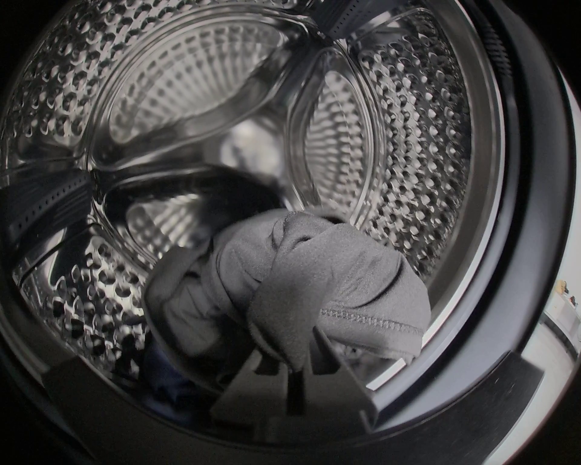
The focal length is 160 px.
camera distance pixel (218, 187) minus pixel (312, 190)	-49 millimeters
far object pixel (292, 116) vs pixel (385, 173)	pixel (385, 173)
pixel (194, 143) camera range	154 millimeters
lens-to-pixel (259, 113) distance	157 millimeters
